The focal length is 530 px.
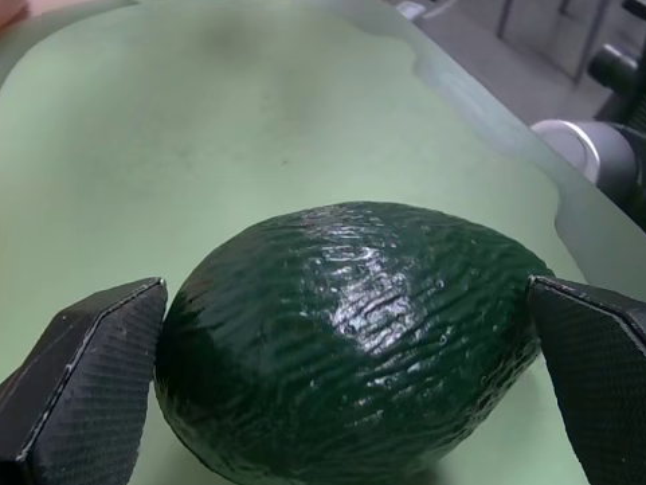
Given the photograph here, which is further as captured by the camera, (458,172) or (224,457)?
(458,172)

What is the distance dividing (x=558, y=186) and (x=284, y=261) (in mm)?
126

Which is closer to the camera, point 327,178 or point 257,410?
point 257,410

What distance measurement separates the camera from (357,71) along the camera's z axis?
0.23 m

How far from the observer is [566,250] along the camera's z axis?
0.16 meters

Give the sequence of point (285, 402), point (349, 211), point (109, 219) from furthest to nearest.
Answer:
point (109, 219), point (349, 211), point (285, 402)

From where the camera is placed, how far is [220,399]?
0.08m

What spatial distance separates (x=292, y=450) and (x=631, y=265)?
126 mm

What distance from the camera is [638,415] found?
0.07m

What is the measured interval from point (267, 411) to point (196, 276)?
0.105 feet

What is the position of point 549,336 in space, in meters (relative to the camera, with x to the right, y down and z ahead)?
(0.040, 0.017, 0.094)

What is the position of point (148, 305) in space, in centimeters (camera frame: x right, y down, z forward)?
(-3.2, 1.2, 9.4)

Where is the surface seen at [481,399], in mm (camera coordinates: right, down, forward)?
(28, 28, 92)

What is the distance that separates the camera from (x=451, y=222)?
0.11 meters

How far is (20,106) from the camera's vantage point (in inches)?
8.40

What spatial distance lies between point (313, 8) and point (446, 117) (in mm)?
112

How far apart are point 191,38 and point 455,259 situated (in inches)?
8.11

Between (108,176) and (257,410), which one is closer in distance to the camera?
(257,410)

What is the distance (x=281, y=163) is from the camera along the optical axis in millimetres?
189

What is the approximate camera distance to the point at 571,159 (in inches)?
14.25

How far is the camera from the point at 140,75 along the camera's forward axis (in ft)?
0.75

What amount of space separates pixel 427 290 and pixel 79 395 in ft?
0.19

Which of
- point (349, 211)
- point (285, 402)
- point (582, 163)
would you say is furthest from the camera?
point (582, 163)
